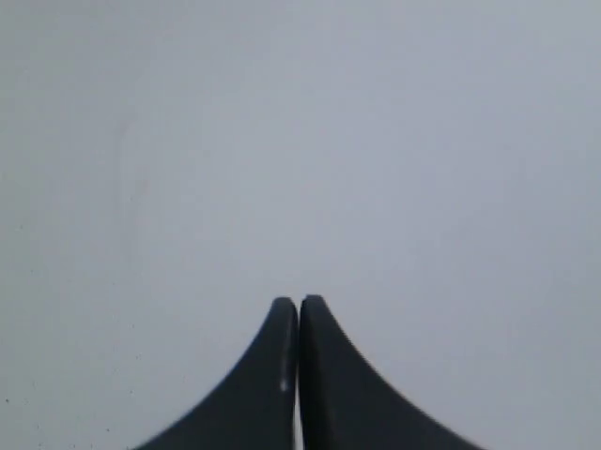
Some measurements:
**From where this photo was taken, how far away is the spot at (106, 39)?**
35.6 centimeters

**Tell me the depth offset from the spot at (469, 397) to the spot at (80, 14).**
5.5 centimeters

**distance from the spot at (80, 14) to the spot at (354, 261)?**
28.2 centimeters

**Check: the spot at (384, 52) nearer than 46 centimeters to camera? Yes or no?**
Yes

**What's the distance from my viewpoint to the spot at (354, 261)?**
32.3 centimeters

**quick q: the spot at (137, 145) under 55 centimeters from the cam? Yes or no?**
Yes

